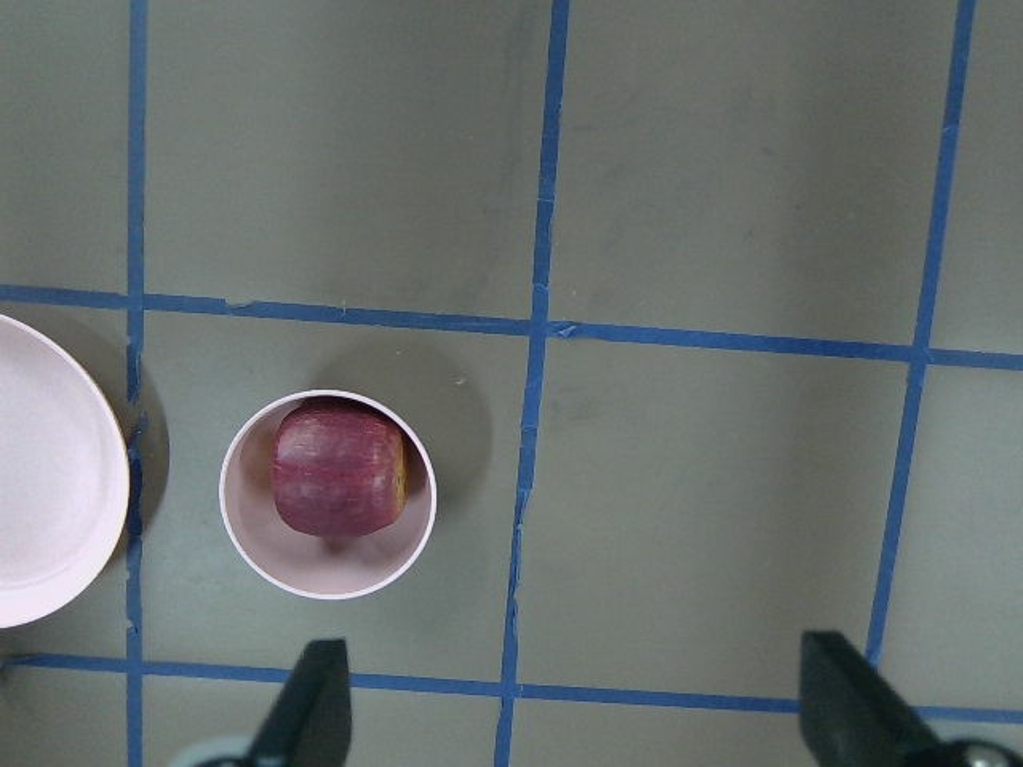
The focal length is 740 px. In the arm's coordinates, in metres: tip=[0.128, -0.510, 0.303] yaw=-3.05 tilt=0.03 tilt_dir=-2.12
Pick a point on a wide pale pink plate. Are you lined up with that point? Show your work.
Wide pale pink plate: at (61, 443)
Going straight down, the gripper lands at: (529, 441)
Offset right in the image ~ -0.286 m
Offset up in the image ~ 0.005 m
Image right, in the arm's axes = (cos(yaw), sin(yaw)) = (cos(-3.05), sin(-3.05)) = (-0.996, -0.091)
Image up, in the arm's axes = (-sin(yaw), cos(yaw)) = (0.091, -0.996)
Move = offset right * image right + offset up * image up = -0.286 * (-0.996, -0.091) + 0.005 * (0.091, -0.996) = (0.285, 0.021) m
New position = tip + move = (0.128, -0.510) + (0.285, 0.021) = (0.413, -0.489) m
Distance to move = sqrt(0.285**2 + 0.021**2) = 0.286 m
Lined up (within 0.02 m)? 0.286 >= 0.02, so no
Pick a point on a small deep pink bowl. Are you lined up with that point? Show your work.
Small deep pink bowl: at (310, 566)
Going straight down, the gripper lands at: (529, 441)
Offset right in the image ~ -0.130 m
Offset up in the image ~ -0.067 m
Image right, in the arm's axes = (cos(yaw), sin(yaw)) = (cos(-3.05), sin(-3.05)) = (-0.996, -0.091)
Image up, in the arm's axes = (-sin(yaw), cos(yaw)) = (0.091, -0.996)
Move = offset right * image right + offset up * image up = -0.130 * (-0.996, -0.091) + (-0.067) * (0.091, -0.996) = (0.123, 0.079) m
New position = tip + move = (0.128, -0.510) + (0.123, 0.079) = (0.251, -0.431) m
Distance to move = sqrt(0.123**2 + 0.079**2) = 0.146 m
Lined up (within 0.02 m)? 0.146 >= 0.02, so no
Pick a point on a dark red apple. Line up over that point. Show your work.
Dark red apple: at (339, 451)
Going straight down, the gripper lands at: (529, 441)
Offset right in the image ~ -0.103 m
Offset up in the image ~ 0.006 m
Image right, in the arm's axes = (cos(yaw), sin(yaw)) = (cos(-3.05), sin(-3.05)) = (-0.996, -0.091)
Image up, in the arm's axes = (-sin(yaw), cos(yaw)) = (0.091, -0.996)
Move = offset right * image right + offset up * image up = -0.103 * (-0.996, -0.091) + 0.006 * (0.091, -0.996) = (0.103, 0.003) m
New position = tip + move = (0.128, -0.510) + (0.103, 0.003) = (0.231, -0.507) m
Distance to move = sqrt(0.103**2 + 0.003**2) = 0.103 m
Lined up already (within 0.02 m)? 0.103 >= 0.02, so no
